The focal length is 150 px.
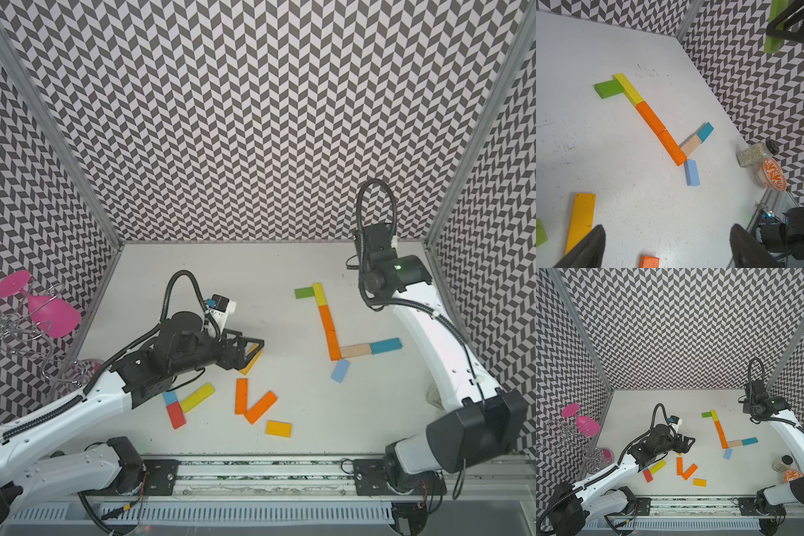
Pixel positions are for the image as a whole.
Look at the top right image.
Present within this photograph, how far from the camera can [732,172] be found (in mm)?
482

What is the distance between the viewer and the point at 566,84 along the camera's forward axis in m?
0.310

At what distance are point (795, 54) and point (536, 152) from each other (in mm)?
736

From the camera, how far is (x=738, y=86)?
0.659 metres

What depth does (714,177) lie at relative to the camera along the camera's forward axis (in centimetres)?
42.6

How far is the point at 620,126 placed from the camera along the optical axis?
33.3 centimetres

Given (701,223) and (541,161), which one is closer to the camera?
(541,161)

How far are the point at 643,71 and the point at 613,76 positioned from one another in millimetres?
123

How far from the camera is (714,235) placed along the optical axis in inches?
13.25

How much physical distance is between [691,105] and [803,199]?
0.558m

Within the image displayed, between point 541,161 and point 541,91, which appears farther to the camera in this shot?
point 541,91

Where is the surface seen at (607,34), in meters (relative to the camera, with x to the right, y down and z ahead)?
(-0.197, -0.291, 0.471)

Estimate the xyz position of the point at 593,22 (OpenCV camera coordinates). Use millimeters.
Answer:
(-236, -318, 460)

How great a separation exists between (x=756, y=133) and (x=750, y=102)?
124 mm

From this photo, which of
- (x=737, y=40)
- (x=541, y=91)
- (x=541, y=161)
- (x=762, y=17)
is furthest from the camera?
(x=737, y=40)

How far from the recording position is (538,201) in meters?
0.197

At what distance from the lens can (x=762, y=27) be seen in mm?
564
